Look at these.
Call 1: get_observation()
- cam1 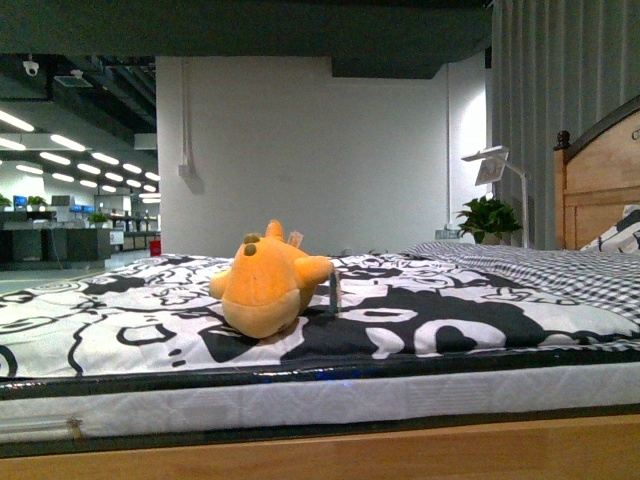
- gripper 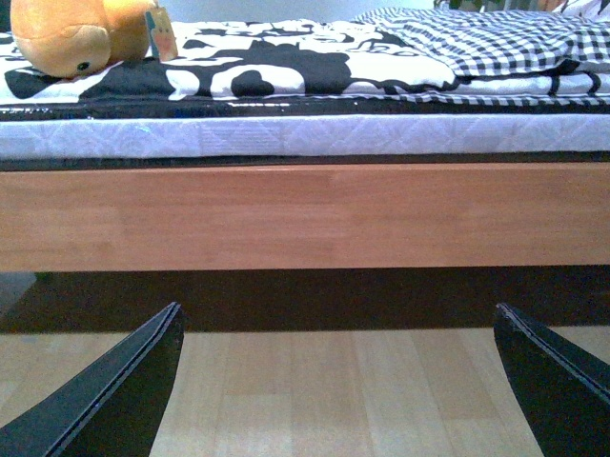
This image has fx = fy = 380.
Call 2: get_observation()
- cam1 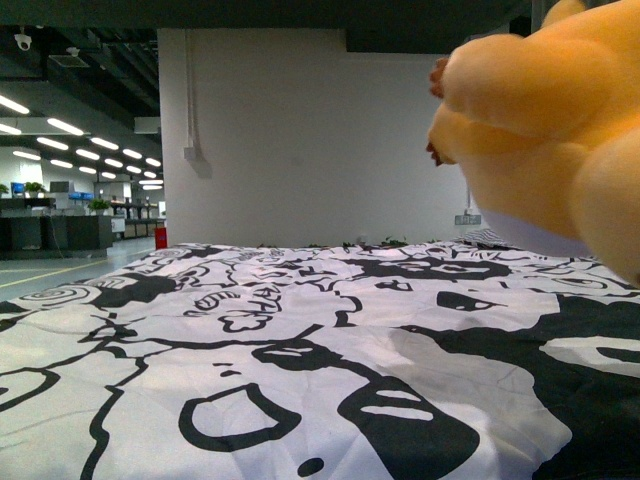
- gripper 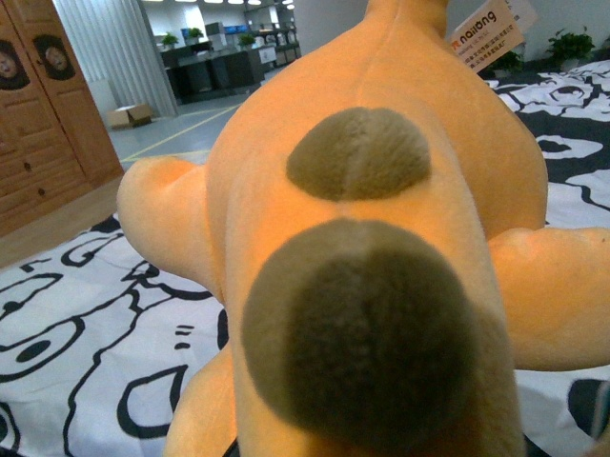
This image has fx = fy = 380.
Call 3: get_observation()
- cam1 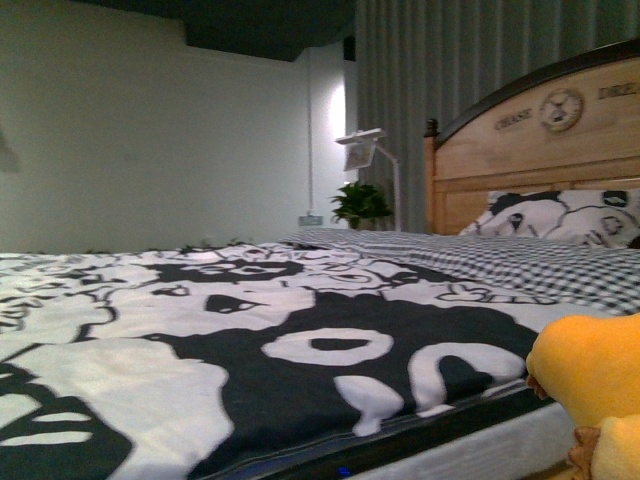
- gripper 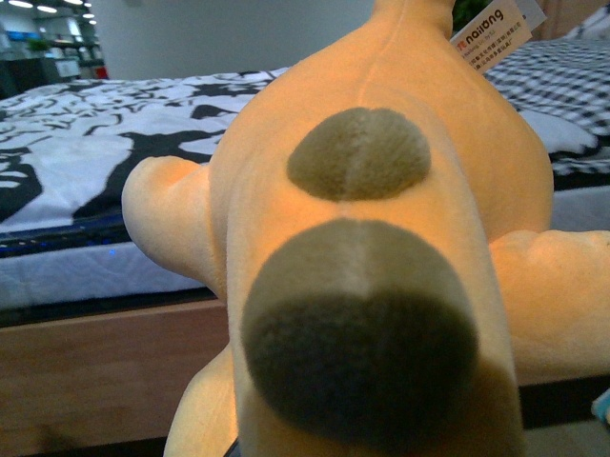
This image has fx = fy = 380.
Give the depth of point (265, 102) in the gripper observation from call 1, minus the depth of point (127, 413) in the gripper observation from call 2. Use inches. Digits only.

7.5

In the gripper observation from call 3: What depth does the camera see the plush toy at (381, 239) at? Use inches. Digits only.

2.6

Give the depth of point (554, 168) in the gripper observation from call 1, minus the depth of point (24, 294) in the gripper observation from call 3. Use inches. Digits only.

5.7

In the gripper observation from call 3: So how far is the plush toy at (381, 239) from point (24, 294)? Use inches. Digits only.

16.6

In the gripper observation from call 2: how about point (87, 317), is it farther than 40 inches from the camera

No.

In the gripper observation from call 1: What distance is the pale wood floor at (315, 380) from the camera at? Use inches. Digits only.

28.4

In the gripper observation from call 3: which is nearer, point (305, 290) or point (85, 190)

point (305, 290)

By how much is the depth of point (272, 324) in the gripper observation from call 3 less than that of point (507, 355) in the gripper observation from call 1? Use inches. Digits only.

1.1

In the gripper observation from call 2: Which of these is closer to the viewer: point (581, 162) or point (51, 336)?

point (51, 336)

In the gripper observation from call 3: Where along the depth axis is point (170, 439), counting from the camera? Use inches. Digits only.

4.5

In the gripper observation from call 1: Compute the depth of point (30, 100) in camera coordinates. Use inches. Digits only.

19.6

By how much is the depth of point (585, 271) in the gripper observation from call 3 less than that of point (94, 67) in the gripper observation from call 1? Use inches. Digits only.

17.5

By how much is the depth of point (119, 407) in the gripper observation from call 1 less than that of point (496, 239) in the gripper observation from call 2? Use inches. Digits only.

1.5

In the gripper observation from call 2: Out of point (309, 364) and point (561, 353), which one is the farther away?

point (561, 353)

